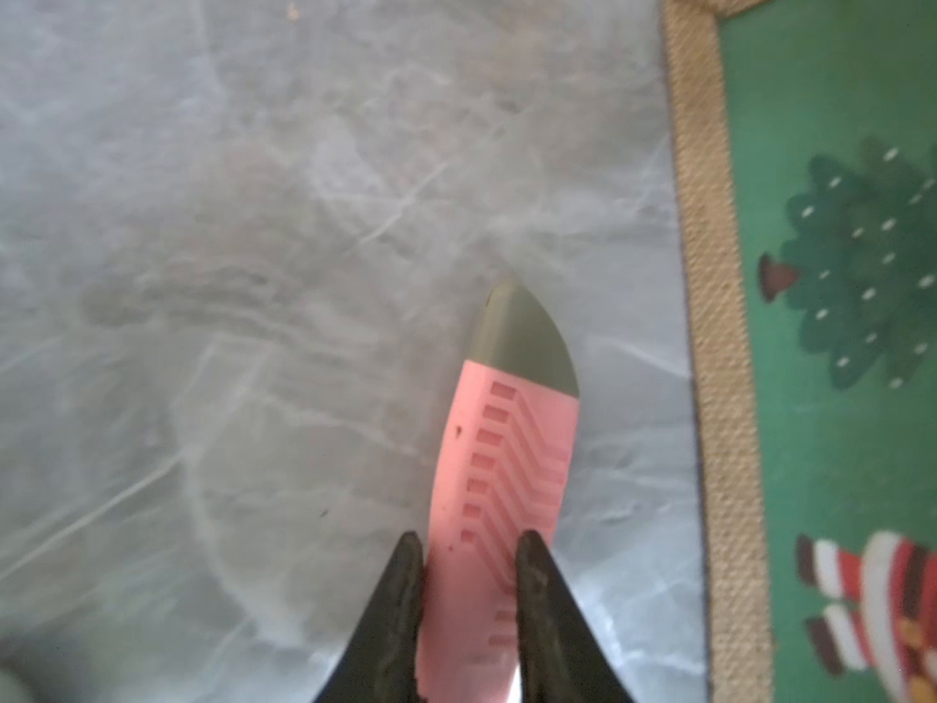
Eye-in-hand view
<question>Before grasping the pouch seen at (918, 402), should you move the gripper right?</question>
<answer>Yes</answer>
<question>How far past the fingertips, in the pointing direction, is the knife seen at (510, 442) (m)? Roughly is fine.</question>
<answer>Around 0.01 m</answer>
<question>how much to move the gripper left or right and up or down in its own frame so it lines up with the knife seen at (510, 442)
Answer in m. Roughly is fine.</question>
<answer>0.01 m to the right, then 0.02 m up</answer>
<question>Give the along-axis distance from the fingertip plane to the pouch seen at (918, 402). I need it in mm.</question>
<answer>Around 15 mm</answer>
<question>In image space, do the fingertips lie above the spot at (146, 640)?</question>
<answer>Yes</answer>
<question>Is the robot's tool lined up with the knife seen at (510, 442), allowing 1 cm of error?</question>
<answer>No</answer>
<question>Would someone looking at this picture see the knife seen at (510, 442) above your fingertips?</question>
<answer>Yes</answer>
